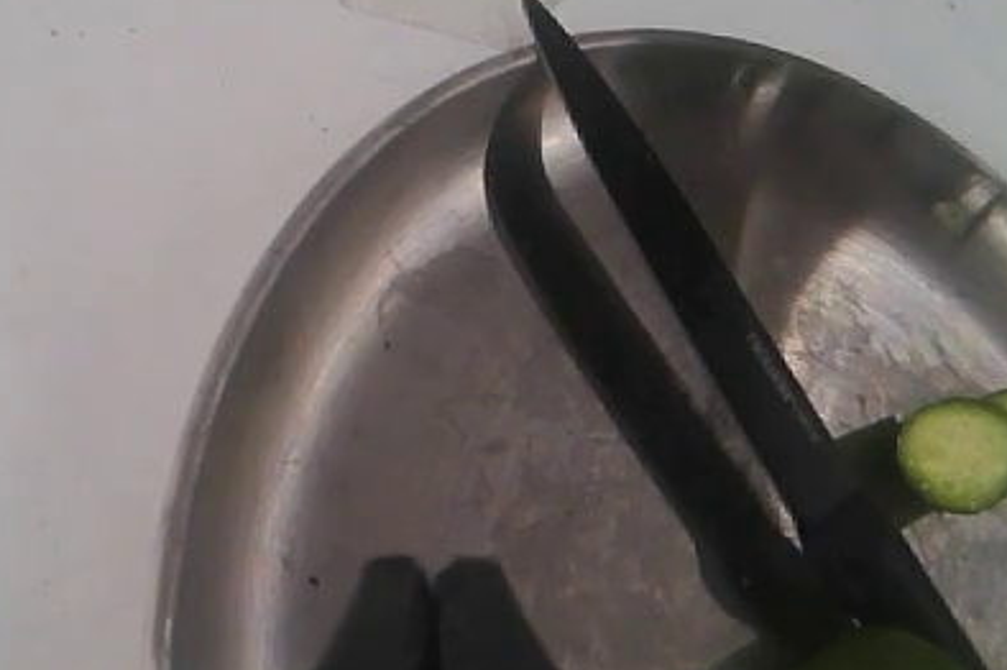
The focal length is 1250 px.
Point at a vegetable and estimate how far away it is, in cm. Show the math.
Location: (962, 448)
Endpoints: (962, 400), (962, 512)
Span in pixels = 512 - 400 = 112 px
Actual span ≈ 2.3 cm
Depth = focal length · actual span / span in pixels = 1250 · 2.3 / 112 = 25.7 cm
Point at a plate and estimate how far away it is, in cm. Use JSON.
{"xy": [394, 405], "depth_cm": 21.7}
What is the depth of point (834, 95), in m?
0.275
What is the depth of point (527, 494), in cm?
22.4
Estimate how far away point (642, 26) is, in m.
0.278
